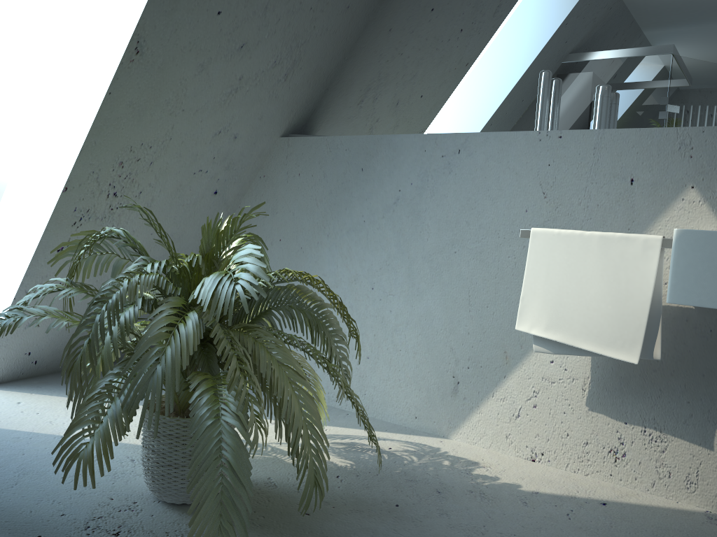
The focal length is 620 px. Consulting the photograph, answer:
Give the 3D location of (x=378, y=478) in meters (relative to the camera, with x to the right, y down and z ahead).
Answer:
(0.07, 0.71, 2.09)

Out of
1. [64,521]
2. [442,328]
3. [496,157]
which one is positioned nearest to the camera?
[64,521]

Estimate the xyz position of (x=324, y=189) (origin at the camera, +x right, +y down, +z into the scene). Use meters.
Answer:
(-0.15, -0.36, 2.82)

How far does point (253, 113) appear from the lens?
2730 mm

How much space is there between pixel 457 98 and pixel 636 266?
106cm

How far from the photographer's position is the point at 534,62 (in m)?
2.39

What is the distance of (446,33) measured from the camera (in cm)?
259

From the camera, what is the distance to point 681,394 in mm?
2034

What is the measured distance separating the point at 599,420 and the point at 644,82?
120 centimetres

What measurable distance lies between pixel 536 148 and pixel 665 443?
1.11 metres

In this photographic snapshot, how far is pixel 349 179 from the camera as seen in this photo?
274 cm

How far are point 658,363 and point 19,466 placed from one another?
2.12 m

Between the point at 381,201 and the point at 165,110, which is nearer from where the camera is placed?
the point at 165,110

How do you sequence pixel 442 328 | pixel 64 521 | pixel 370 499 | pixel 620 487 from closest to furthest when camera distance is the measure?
pixel 64 521 → pixel 370 499 → pixel 620 487 → pixel 442 328

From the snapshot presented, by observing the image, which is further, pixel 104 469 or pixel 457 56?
pixel 457 56

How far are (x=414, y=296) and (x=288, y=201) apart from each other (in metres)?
0.80

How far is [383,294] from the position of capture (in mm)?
2666

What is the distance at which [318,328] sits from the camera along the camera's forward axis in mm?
1940

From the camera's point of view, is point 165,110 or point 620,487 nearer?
point 620,487

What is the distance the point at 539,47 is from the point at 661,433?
147 cm

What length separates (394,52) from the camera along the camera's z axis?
273 centimetres

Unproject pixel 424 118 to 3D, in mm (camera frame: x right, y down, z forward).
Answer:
(284, -644, 2661)

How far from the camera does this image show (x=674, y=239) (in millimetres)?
1674
